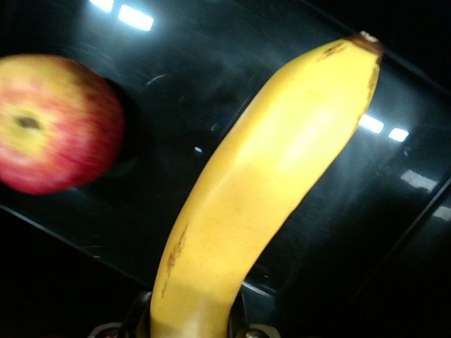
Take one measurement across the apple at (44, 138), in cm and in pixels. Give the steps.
Actual span ≈ 6.7 cm
Edges: (44, 55), (44, 193)
Apparent span = 193 − 55 = 138 px
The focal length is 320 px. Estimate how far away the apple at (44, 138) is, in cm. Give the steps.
Depth = focal length × actual span / apparent span = 320 × 6.7 / 138 = 15.5 cm
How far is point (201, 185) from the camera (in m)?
0.121
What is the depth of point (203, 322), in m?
0.133
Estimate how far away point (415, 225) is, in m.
0.215
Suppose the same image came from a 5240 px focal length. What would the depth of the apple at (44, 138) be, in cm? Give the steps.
Depth = focal length × actual span / apparent span = 5240 × 6.7 / 138 = 254.4 cm
